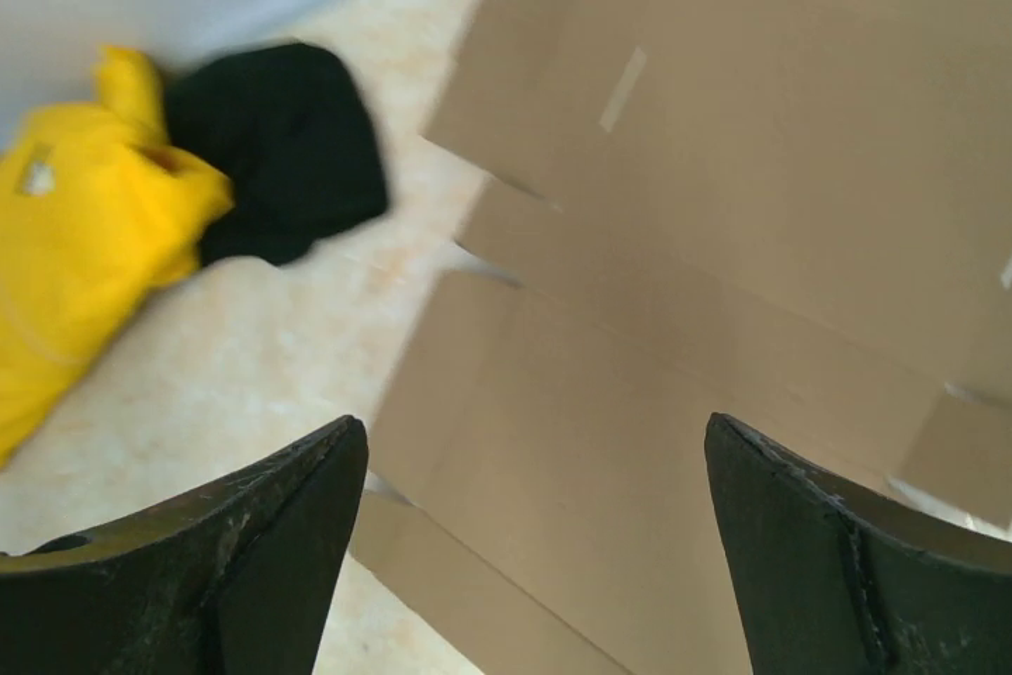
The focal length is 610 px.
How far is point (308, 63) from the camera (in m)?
0.51
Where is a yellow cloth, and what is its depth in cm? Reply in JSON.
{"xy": [97, 203], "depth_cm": 53.7}
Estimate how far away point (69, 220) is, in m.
0.56
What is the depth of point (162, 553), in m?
0.07
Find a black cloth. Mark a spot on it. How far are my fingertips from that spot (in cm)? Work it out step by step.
Where the fingertips would meet: at (535, 425), depth ~ 14.9 cm
Black cloth: at (267, 113), depth ~ 52.0 cm
Ahead = object depth - fingertip depth = 52.0 - 14.9 = 37.1 cm
Right of the fingertips ~ -24.1 cm
Down from the fingertips ~ -21.7 cm
Straight-line distance = sqrt(ahead**2 + right**2 + down**2) = sqrt(37.1**2 + (-24.1)**2 + (-21.7)**2) = 49.3 cm
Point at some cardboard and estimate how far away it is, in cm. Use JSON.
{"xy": [810, 210], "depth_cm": 36.2}
